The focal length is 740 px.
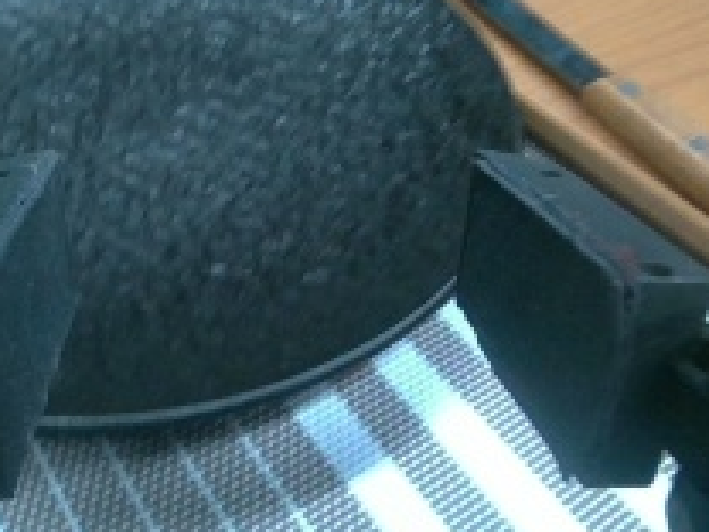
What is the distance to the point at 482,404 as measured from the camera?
0.692ft

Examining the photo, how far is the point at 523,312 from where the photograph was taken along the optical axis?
103 millimetres

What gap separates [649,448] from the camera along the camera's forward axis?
9.0 cm

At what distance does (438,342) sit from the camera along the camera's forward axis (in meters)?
0.221

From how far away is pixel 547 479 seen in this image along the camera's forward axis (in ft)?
0.657

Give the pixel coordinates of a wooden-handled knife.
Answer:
[683, 161]

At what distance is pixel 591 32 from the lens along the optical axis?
1.130 feet

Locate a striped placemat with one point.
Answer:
(274, 526)
